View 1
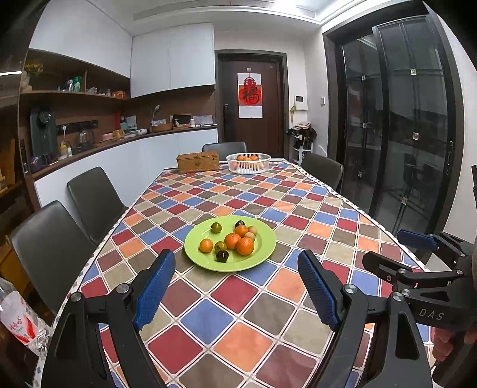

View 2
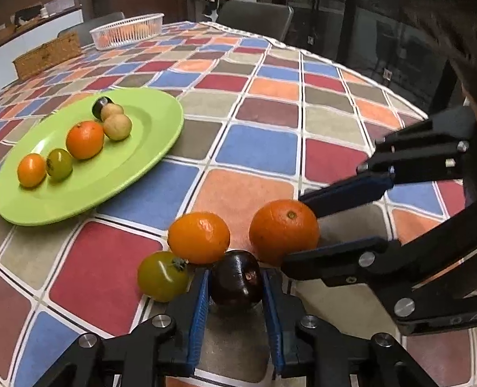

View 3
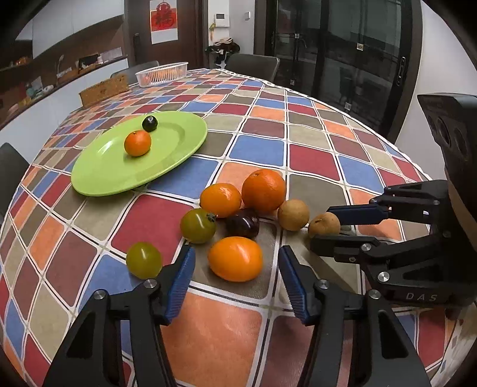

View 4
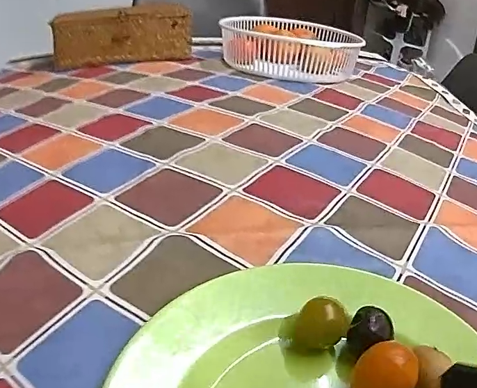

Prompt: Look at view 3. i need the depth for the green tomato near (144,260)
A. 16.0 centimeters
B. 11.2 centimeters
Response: B

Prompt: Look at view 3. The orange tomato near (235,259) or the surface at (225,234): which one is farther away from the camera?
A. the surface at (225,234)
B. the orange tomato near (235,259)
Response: A

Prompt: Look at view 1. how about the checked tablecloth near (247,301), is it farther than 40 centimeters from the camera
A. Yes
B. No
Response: B

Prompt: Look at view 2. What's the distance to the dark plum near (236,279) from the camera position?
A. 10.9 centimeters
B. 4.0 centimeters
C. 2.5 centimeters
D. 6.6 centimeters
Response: A

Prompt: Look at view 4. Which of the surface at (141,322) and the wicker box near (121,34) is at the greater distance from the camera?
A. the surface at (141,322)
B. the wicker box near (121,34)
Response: B

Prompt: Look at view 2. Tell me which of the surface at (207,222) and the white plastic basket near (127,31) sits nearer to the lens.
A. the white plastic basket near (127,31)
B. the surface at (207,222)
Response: B

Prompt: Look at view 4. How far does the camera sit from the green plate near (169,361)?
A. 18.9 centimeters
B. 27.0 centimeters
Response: A

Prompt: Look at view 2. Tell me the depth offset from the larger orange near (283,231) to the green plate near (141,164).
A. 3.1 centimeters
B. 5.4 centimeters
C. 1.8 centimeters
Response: B

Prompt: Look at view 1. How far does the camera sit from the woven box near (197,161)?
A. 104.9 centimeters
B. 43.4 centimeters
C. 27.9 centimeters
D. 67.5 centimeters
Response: A

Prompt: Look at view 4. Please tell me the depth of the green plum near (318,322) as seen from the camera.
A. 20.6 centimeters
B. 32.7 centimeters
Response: A

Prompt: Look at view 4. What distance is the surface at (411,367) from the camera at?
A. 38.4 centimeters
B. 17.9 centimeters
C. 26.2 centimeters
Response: B

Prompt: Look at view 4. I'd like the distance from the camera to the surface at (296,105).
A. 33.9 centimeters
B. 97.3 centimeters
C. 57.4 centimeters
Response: C

